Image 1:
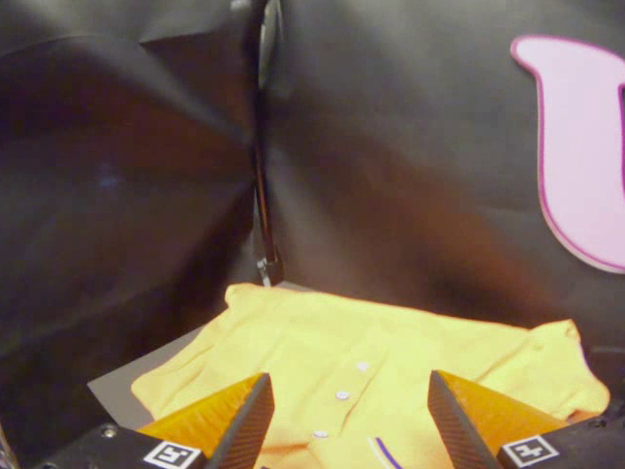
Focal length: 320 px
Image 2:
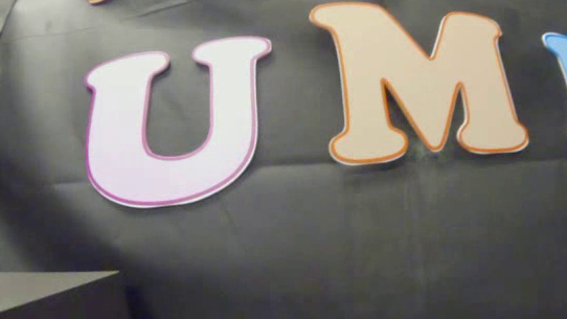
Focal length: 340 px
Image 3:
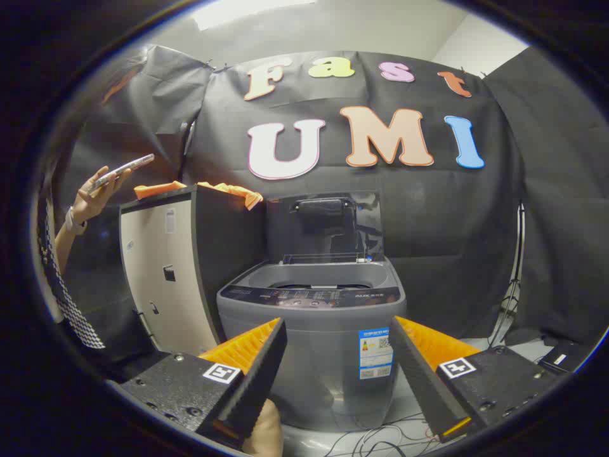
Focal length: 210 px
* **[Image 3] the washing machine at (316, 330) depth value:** 10.2 in
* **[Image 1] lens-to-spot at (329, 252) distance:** 15.0 in
